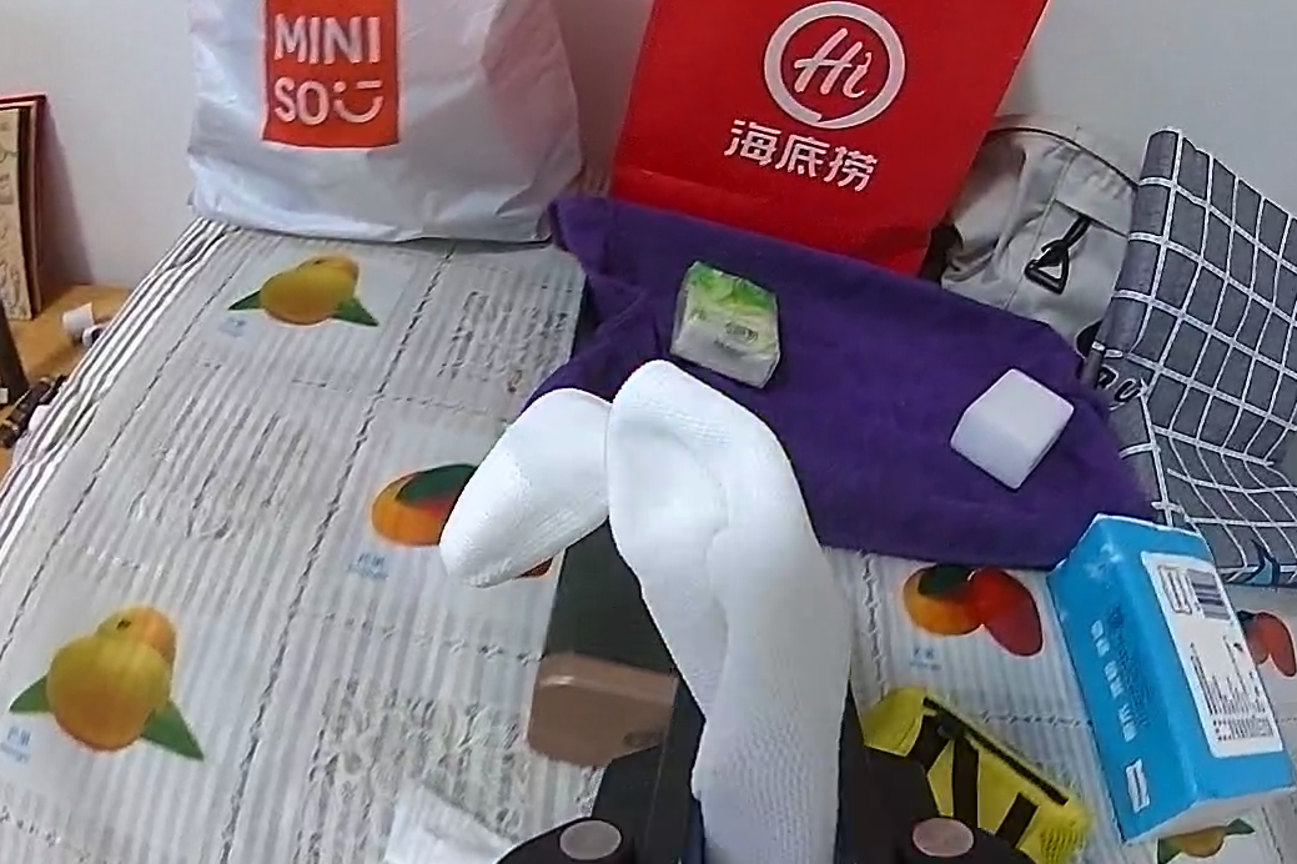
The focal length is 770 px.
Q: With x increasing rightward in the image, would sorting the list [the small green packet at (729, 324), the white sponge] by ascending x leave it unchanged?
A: yes
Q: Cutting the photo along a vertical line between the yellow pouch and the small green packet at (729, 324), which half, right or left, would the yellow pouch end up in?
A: right
